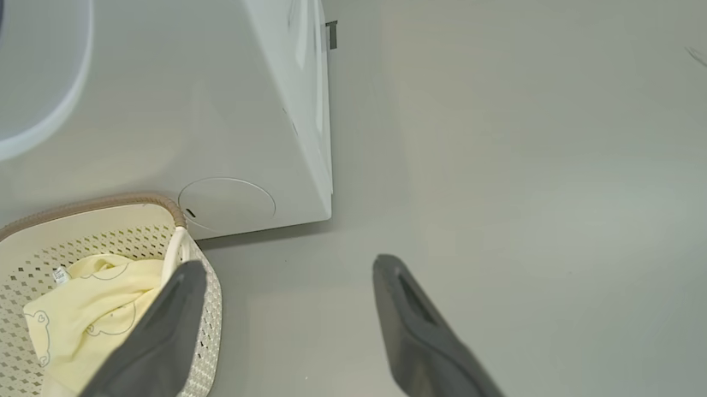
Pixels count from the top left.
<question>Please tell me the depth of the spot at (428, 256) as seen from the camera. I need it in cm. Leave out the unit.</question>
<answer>50.2</answer>
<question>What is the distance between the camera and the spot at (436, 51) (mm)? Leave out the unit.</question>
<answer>721</answer>
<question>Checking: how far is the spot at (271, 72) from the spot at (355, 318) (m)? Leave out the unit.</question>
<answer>0.274</answer>
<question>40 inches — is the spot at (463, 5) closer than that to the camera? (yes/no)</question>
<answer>Yes</answer>
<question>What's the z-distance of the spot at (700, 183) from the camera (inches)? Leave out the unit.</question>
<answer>19.8</answer>
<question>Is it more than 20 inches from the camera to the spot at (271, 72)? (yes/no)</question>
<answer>No</answer>
